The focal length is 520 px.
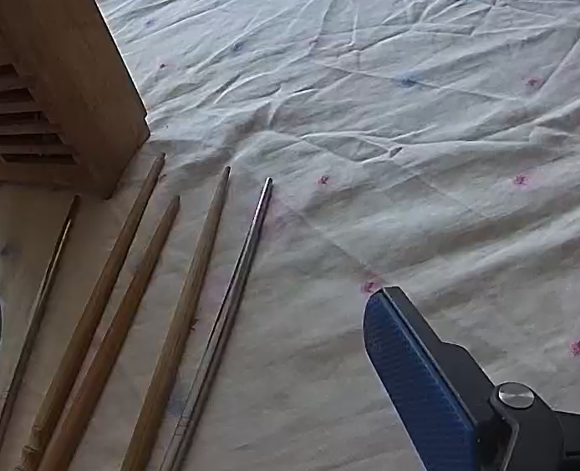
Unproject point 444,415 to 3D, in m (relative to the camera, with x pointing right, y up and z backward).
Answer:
(0.028, -0.032, -0.085)

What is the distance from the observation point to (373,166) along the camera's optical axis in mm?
242

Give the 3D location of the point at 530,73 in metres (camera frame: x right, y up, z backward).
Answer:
(0.136, 0.081, -0.252)

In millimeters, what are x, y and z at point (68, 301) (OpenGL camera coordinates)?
(-106, -35, -235)

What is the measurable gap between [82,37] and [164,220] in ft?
0.351

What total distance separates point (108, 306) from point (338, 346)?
0.357 ft

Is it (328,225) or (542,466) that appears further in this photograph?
(328,225)

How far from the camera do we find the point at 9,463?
18.2 cm

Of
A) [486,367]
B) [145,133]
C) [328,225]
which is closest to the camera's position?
[486,367]

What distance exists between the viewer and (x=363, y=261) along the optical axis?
0.213m

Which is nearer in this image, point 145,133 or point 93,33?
point 93,33

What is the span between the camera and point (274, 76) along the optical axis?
30.8cm

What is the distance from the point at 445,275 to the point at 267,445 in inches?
3.61

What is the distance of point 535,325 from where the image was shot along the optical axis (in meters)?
0.175

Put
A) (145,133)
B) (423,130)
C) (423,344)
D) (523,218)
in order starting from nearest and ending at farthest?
1. (423,344)
2. (523,218)
3. (423,130)
4. (145,133)

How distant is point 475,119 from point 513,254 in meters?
0.080

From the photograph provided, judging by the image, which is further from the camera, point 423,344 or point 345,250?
point 345,250

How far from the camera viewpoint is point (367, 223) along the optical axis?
8.83 inches

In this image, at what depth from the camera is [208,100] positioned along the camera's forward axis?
1.025 ft

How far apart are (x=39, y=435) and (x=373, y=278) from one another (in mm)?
151

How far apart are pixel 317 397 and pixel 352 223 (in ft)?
0.261

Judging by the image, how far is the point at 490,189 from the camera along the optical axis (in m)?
0.216

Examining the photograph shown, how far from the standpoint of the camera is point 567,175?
0.679 ft
